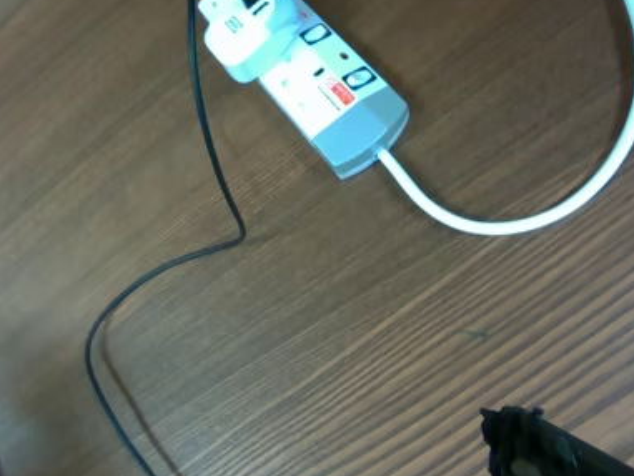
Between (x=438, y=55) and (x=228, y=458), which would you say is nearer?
(x=228, y=458)

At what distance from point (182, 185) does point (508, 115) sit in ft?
0.788

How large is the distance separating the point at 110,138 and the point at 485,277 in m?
0.326

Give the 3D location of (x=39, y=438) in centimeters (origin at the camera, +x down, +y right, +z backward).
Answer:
(15.7, -21.7, -39.3)

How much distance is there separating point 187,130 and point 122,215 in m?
0.089

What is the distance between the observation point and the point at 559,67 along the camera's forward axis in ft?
1.223

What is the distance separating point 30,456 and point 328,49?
38.5cm

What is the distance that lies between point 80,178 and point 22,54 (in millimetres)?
193

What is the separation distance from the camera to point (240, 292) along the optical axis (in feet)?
1.265

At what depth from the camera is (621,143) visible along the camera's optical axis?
34.2 centimetres

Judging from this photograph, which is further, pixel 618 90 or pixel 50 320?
pixel 50 320

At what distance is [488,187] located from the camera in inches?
14.26

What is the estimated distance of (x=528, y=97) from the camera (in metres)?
0.372

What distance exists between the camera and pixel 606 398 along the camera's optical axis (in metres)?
0.315

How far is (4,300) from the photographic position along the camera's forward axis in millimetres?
441

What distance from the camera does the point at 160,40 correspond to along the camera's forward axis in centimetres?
47.8

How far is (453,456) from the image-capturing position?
324mm

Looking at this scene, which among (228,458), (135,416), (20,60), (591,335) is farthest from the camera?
(20,60)

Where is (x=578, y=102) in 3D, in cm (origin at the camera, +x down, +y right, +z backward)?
(-8.5, 16.0, -36.3)

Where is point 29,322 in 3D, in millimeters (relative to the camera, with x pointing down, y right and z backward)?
(72, -244, -427)

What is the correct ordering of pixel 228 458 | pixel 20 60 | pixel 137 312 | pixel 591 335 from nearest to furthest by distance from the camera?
pixel 591 335 < pixel 228 458 < pixel 137 312 < pixel 20 60

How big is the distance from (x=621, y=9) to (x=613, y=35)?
1.9 centimetres
